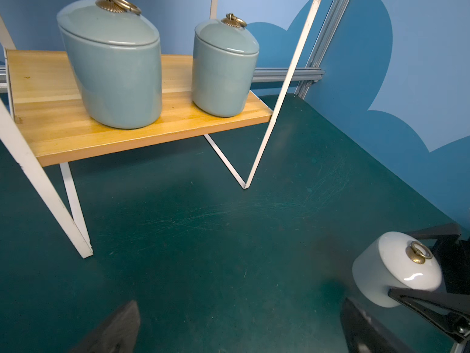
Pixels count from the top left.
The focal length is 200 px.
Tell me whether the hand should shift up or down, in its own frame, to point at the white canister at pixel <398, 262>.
down
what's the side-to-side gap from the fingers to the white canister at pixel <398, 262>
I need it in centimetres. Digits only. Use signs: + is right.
20.1
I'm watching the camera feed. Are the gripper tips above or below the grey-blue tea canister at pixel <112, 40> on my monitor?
below
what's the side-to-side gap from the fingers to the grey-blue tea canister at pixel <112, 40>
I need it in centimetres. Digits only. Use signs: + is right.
-9.6
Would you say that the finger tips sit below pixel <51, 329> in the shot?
no
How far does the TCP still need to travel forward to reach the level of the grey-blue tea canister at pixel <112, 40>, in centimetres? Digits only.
12.2
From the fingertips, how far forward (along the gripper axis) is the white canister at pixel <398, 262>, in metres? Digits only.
0.127
